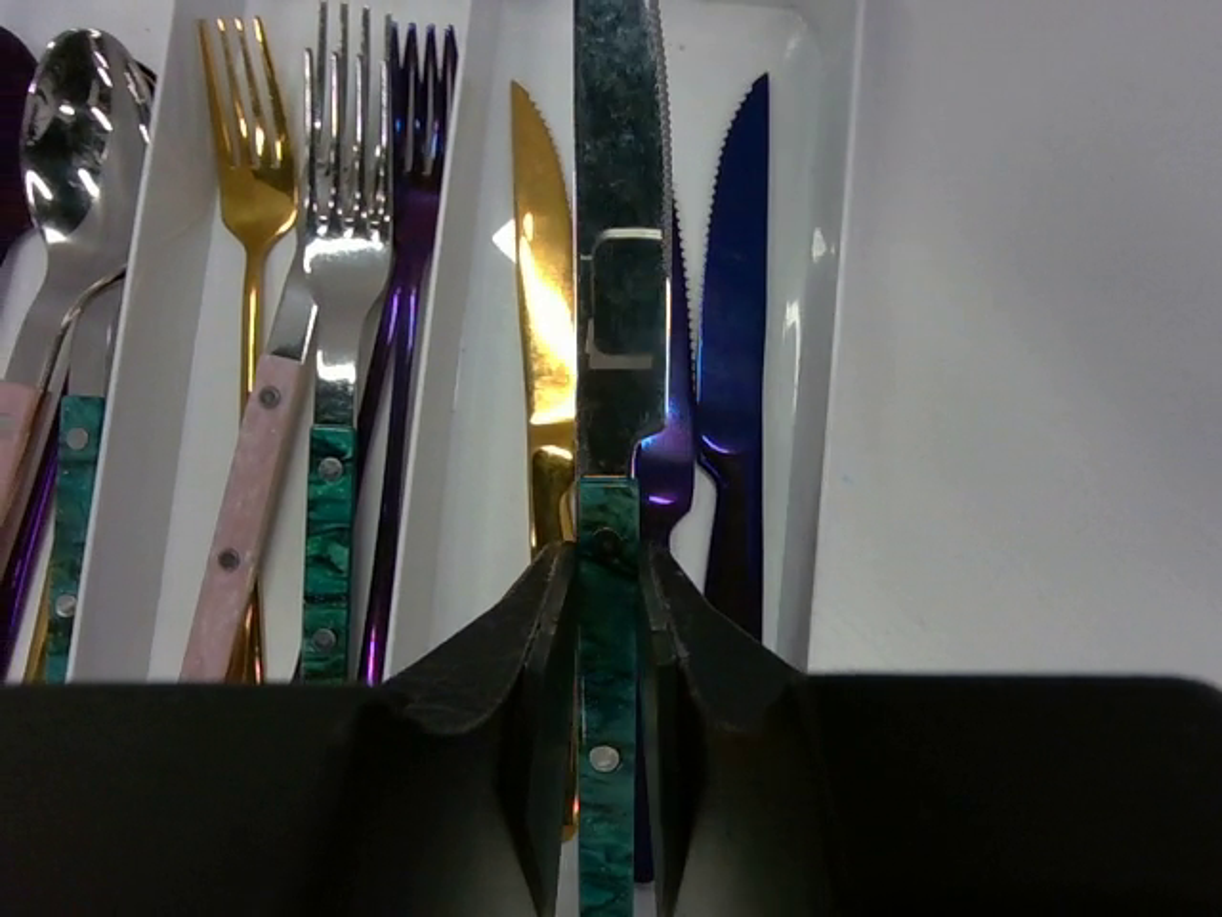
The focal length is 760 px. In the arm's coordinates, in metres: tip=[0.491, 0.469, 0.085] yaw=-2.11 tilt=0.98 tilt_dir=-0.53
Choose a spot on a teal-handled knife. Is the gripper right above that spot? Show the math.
Teal-handled knife: pixel (83, 405)
Where the gripper would land: (604, 560)
Offset right in the picture ≈ -0.145 m
Offset up in the picture ≈ 0.042 m
Picture right, in the arm's axes = (cos(yaw), sin(yaw)) = (cos(-2.11), sin(-2.11)) = (-0.513, -0.858)
Picture up, in the arm's axes = (-sin(yaw), cos(yaw)) = (0.858, -0.513)
Move = offset right × picture right + offset up × picture up = -0.145 × (-0.513, -0.858) + 0.042 × (0.858, -0.513) = (0.110, 0.103) m
Target = tip + move = (0.491, 0.469) + (0.110, 0.103) = (0.601, 0.572) m
Distance to move = √(0.110² + 0.103²) = 0.151 m
Lined up (within 0.02 m)? 0.151 ≥ 0.02, so no
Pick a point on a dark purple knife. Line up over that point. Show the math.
Dark purple knife: pixel (736, 258)
Where the gripper would land: (604, 560)
Offset right in the picture ≈ 0.037 m
Offset up in the picture ≈ 0.085 m
Picture right, in the arm's axes = (cos(yaw), sin(yaw)) = (cos(-2.11), sin(-2.11)) = (-0.513, -0.858)
Picture up, in the arm's axes = (-sin(yaw), cos(yaw)) = (0.858, -0.513)
Move = offset right × picture right + offset up × picture up = 0.037 × (-0.513, -0.858) + 0.085 × (0.858, -0.513) = (0.054, -0.075) m
Target = tip + move = (0.491, 0.469) + (0.054, -0.075) = (0.545, 0.394) m
Distance to move = √(0.054² + (-0.075)²) = 0.092 m
Lined up already (within 0.02 m)? 0.092 ≥ 0.02, so no
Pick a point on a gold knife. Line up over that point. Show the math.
Gold knife: pixel (541, 195)
Where the gripper would land: (604, 560)
Offset right in the picture ≈ -0.020 m
Offset up in the picture ≈ 0.103 m
Picture right, in the arm's axes = (cos(yaw), sin(yaw)) = (cos(-2.11), sin(-2.11)) = (-0.513, -0.858)
Picture up, in the arm's axes = (-sin(yaw), cos(yaw)) = (0.858, -0.513)
Move = offset right × picture right + offset up × picture up = -0.020 × (-0.513, -0.858) + 0.103 × (0.858, -0.513) = (0.099, -0.036) m
Target = tip + move = (0.491, 0.469) + (0.099, -0.036) = (0.590, 0.433) m
Distance to move = √(0.099² + (-0.036)²) = 0.105 m
Lined up already (within 0.02 m)? 0.105 ≥ 0.02, so no
